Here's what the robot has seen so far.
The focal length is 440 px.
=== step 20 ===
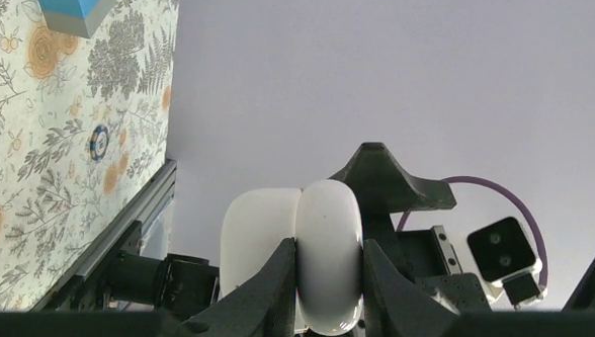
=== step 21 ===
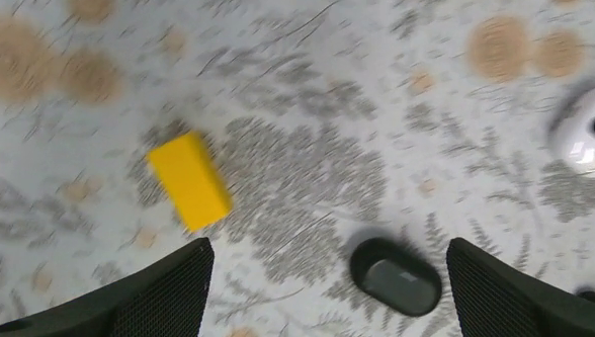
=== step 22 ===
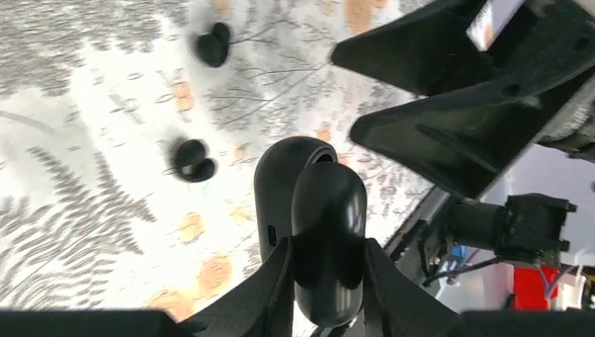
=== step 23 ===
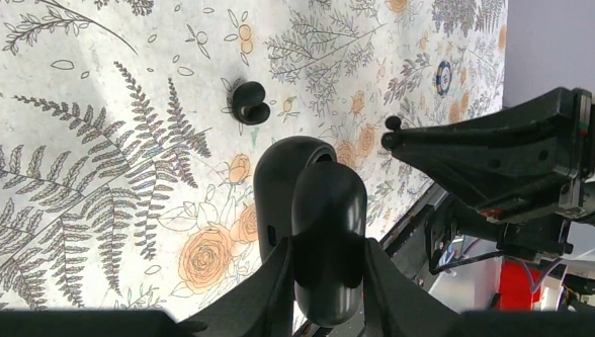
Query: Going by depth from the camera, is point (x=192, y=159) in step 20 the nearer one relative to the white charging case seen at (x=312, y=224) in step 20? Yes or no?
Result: No.
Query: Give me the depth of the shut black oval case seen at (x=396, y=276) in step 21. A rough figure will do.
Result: 0.26 m.
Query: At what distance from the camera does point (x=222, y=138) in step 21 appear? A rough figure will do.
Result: 0.26 m.
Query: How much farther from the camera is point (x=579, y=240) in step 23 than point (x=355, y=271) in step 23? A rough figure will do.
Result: 0.34 m.
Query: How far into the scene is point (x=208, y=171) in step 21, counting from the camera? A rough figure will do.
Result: 0.25 m.
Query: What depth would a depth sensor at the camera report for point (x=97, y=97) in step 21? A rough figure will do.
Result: 0.26 m.
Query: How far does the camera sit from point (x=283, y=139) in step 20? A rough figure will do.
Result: 0.85 m.
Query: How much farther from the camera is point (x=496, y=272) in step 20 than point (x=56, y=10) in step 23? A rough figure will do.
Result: 0.12 m.
